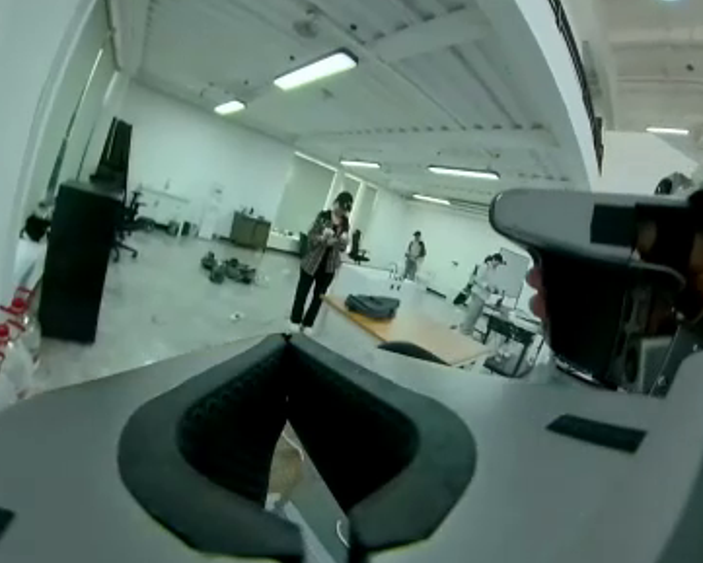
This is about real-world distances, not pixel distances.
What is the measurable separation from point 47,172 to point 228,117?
3341 millimetres

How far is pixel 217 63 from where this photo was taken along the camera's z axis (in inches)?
117.77

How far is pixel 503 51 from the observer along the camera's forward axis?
69.22 inches

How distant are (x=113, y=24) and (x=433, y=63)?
10.315 ft

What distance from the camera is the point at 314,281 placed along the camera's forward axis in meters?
3.33

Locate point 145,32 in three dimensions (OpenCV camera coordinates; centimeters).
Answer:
(-250.0, -302.7, 221.7)

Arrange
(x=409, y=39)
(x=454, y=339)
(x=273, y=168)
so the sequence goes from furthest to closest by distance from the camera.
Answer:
(x=273, y=168), (x=454, y=339), (x=409, y=39)

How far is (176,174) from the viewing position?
14.054ft

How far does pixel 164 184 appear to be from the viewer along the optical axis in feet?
13.95

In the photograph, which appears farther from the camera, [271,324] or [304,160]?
[304,160]

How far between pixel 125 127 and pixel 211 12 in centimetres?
278.0

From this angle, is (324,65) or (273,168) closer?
(324,65)

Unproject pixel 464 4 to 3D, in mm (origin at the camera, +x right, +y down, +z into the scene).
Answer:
(853, -1692, 1384)

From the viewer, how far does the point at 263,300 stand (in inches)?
152.21

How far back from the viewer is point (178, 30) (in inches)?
85.83

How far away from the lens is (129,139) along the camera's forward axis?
11.416ft

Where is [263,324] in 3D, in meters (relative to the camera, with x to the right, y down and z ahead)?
(-0.934, 0.494, 3.212)

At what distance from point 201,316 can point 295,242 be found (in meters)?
3.08

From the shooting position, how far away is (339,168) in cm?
532.2

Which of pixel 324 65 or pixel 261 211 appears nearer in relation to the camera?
pixel 324 65

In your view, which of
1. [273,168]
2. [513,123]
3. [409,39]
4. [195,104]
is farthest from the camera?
[273,168]

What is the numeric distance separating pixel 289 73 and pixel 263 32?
1.705 feet

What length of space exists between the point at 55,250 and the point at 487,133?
14.336 feet
